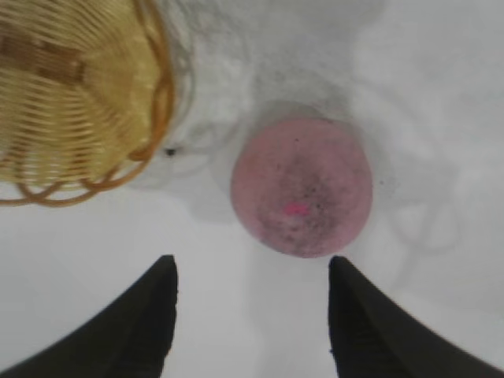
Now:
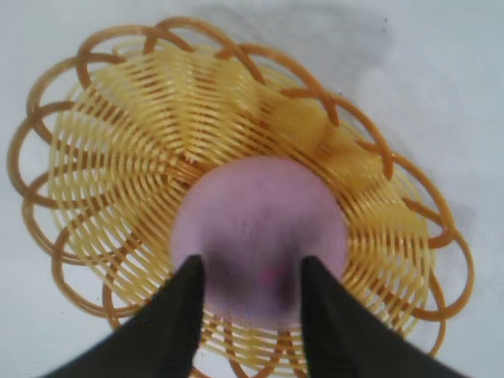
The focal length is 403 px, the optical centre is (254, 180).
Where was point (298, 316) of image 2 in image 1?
on the gripper
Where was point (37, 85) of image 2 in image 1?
out of view
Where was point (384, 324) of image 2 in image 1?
on the gripper
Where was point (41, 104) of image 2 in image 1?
out of view
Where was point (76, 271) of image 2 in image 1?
out of view
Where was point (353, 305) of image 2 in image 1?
on the gripper
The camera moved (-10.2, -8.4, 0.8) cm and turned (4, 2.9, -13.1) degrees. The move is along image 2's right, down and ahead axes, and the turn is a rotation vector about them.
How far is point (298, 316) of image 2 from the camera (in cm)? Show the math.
Same point in image 1: it moves with the camera, so can't triangulate
Depth ≈ 12.6 cm
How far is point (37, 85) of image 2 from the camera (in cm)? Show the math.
Same point in image 1: out of view, so can't triangulate
Depth ≈ 17.8 cm
